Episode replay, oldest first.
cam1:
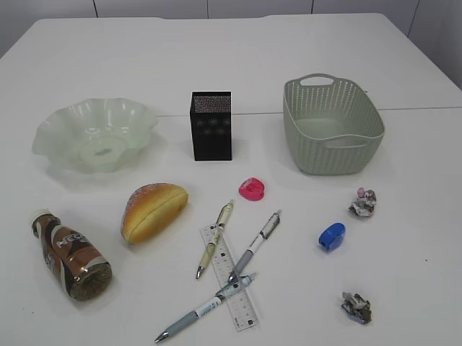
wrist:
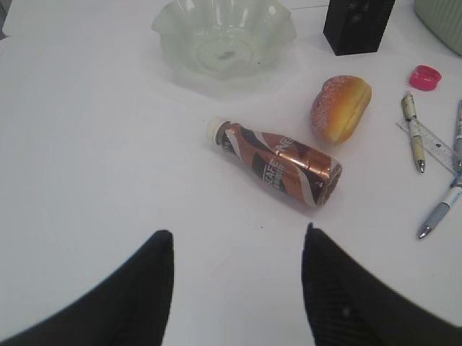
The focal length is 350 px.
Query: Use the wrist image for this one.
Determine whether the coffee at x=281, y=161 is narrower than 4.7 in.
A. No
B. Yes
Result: B
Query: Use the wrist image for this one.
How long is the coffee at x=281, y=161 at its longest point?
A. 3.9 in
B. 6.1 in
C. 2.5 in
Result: B
